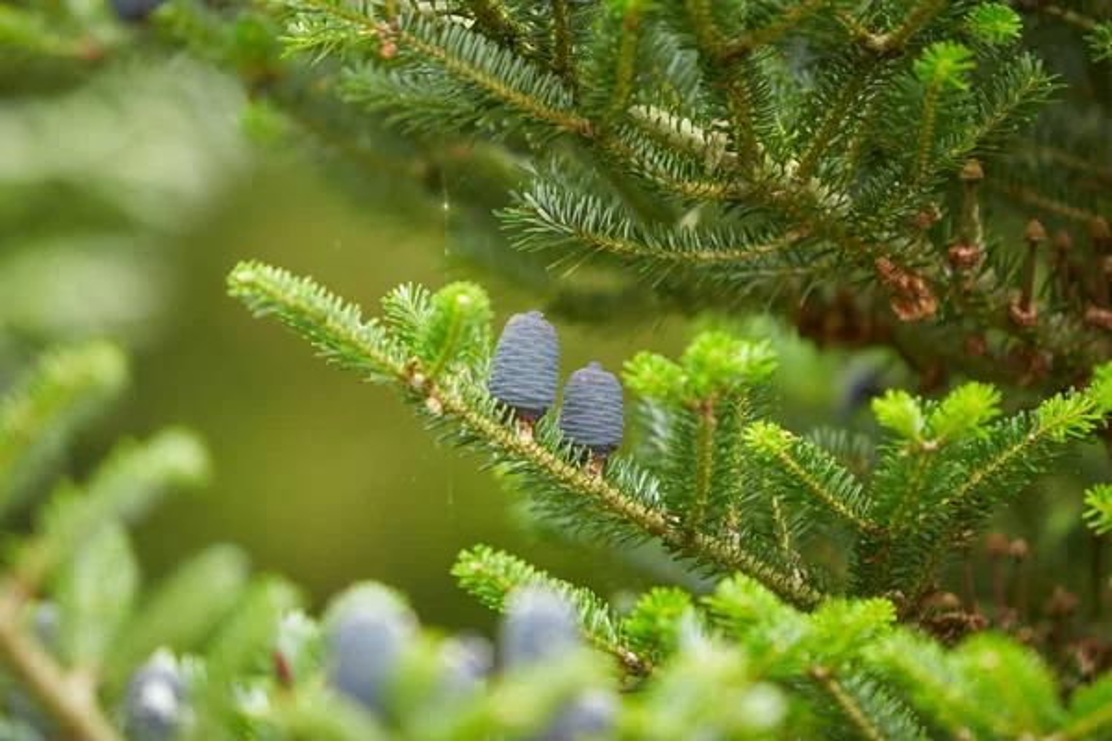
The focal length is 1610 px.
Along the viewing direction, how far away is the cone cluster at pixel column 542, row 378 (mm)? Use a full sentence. Measured from the camera, the cone cluster at pixel column 542, row 378 is 749 millimetres away.
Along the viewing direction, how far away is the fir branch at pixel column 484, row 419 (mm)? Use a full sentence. Measured from the camera, the fir branch at pixel column 484, row 419 is 736 millimetres away.
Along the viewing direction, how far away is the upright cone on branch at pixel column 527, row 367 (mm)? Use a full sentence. Measured from the camera, the upright cone on branch at pixel column 527, row 367 is 748 millimetres away.
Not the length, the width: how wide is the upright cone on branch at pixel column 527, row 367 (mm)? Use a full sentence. The span of the upright cone on branch at pixel column 527, row 367 from edge to edge is 30 millimetres.
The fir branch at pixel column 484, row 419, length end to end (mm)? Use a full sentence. Based on the photo, the length of the fir branch at pixel column 484, row 419 is estimated at 297 millimetres.
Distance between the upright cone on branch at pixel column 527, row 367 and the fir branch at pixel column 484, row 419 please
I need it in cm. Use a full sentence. A straight line from the upright cone on branch at pixel column 527, row 367 to the fir branch at pixel column 484, row 419 would be 3.3 centimetres long.
